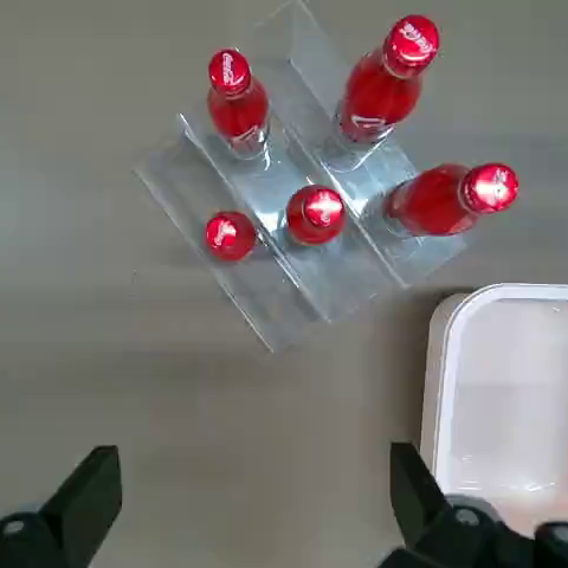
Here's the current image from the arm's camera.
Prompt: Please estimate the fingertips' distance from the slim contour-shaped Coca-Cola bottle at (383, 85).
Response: The gap is 24.0 centimeters.

